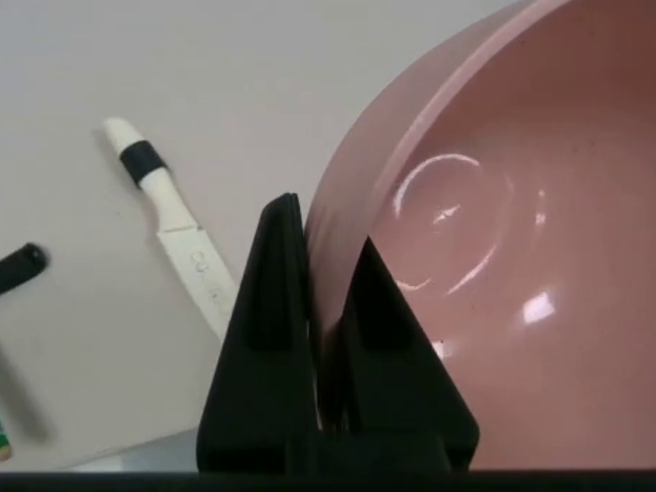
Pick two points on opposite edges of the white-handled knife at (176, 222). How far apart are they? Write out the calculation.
Actual span ≈ 2.5 cm
Opposite edges: (155, 236), (191, 214)
Span in the image = √((191 − 155)² + (236 − 214)²) = 42 px
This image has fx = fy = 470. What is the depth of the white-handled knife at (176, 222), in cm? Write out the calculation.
Distance from the camera = focal length × actual span / span in the image = 470 × 2.5 / 42 = 28.0 cm
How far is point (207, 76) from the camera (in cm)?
37.2
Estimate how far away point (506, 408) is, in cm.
15.1
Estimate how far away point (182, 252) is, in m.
0.280
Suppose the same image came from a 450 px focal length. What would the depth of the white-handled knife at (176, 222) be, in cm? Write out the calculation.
Distance from the camera = focal length × actual span / span in the image = 450 × 2.5 / 42 = 26.8 cm
